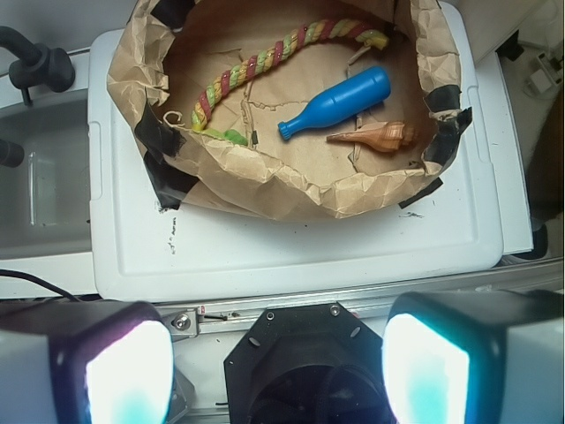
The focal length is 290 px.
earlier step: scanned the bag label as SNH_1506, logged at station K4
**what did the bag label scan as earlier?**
SNH_1506

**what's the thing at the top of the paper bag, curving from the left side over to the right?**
a twisted multicolored rope-like thing

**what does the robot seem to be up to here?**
probably picking items out of a paper bag

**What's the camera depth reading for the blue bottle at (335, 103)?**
0.269 m

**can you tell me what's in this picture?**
an open brown paper bag with a few small objects in it sits on a white plastic surface next to a sink, with parts of the gripper showing at the bottom.

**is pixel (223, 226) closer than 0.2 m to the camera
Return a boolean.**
false

